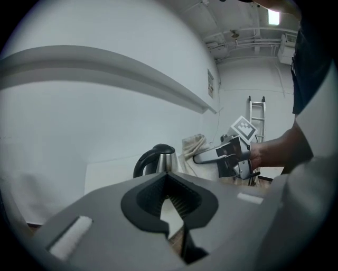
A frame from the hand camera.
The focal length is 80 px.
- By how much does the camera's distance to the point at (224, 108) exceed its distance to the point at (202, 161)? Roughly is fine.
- 148 cm.
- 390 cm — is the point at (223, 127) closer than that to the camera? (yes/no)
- Yes.
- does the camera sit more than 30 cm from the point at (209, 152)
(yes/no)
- No.
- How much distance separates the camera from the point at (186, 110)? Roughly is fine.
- 106 cm.
